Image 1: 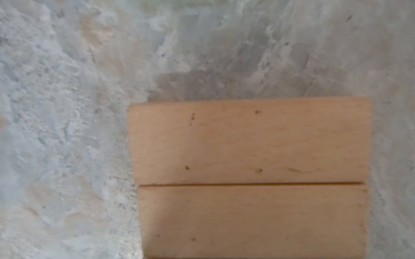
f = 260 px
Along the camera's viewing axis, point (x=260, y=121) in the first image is 7.9 centimeters out.
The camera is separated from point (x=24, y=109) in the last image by 11.2 centimeters.
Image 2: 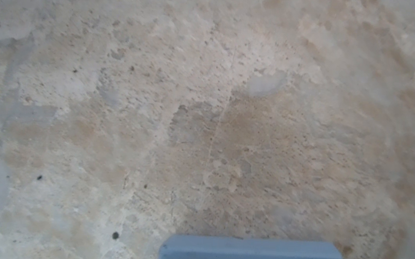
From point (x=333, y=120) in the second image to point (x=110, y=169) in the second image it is 9.0 centimeters.
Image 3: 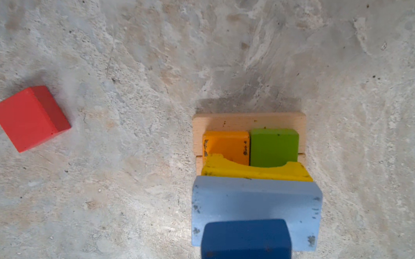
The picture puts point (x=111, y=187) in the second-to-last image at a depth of 11.2 centimeters.
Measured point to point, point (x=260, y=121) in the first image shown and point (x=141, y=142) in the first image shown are 3.8 centimeters apart.
